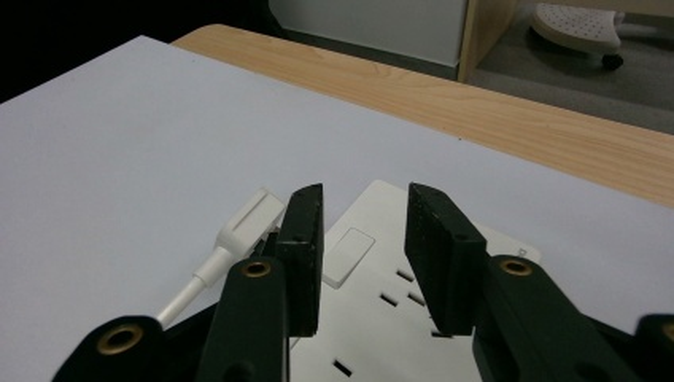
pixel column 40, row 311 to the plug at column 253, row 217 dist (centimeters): 12.9
